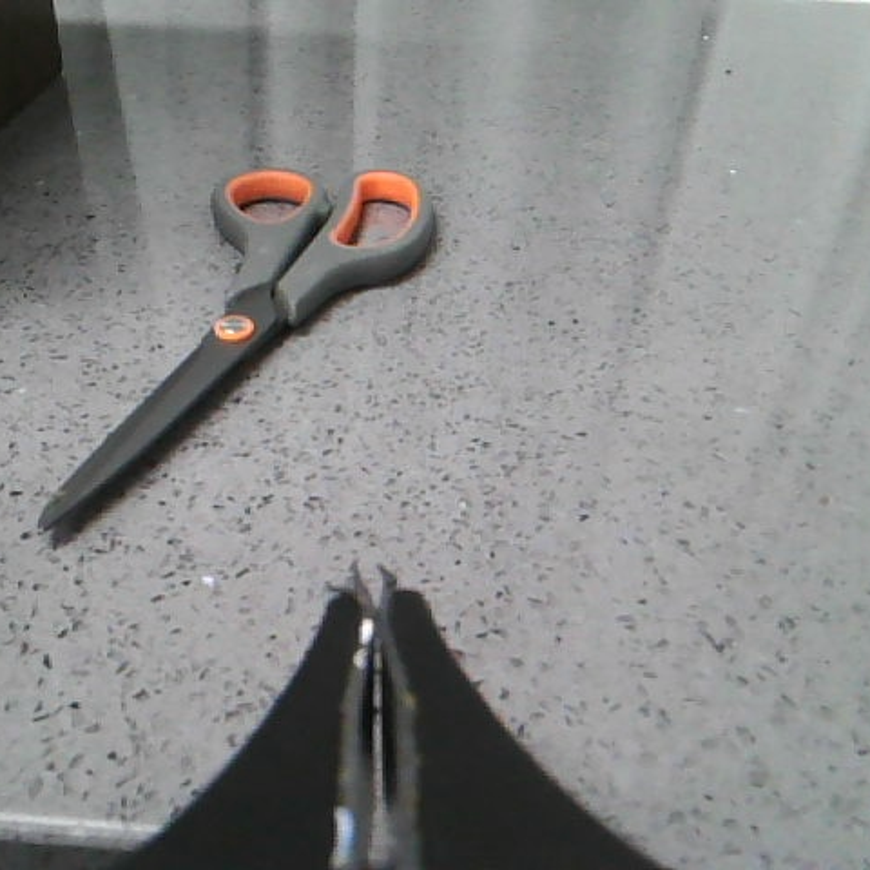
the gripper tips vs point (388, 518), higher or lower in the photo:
lower
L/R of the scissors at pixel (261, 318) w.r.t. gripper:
left
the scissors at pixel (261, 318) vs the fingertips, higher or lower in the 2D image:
higher
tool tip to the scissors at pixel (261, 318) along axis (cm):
14.3
